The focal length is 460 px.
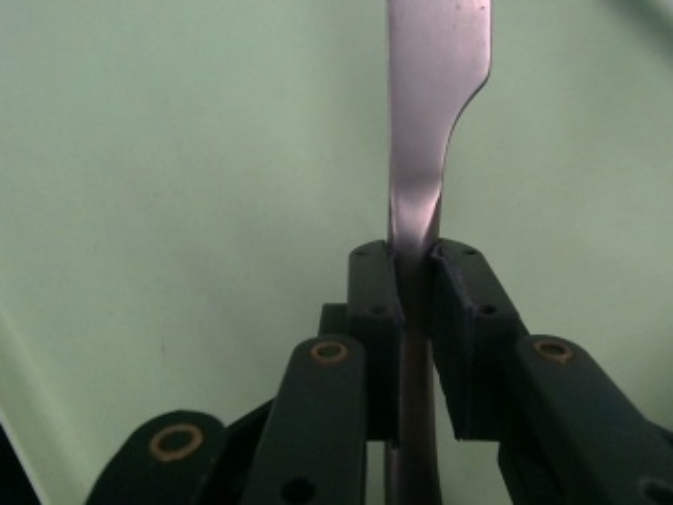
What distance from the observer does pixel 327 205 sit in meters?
0.168

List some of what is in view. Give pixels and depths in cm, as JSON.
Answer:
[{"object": "knife", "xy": [434, 93], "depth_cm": 9.5}, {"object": "tray", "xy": [135, 158], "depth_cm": 19.2}]

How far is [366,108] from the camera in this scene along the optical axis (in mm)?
167

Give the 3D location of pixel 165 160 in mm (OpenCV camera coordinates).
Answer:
(-68, -37, 189)

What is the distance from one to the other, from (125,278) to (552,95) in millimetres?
174

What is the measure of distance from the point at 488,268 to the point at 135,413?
0.503 feet

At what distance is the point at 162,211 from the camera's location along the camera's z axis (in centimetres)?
18.7

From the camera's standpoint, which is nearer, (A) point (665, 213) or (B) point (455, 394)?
(B) point (455, 394)

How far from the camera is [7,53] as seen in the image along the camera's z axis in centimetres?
21.7

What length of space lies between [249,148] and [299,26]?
5.1 centimetres

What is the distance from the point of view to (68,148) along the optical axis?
0.202 m

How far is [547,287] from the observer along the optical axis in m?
0.145

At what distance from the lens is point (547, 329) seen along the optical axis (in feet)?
0.470

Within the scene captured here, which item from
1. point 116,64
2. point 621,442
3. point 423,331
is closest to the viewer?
point 621,442

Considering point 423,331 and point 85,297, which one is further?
point 85,297

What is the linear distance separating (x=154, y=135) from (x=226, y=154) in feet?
0.111

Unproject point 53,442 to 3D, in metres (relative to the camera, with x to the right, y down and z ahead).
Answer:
(-0.111, 0.075, 0.187)

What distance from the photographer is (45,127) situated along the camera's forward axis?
0.679 feet
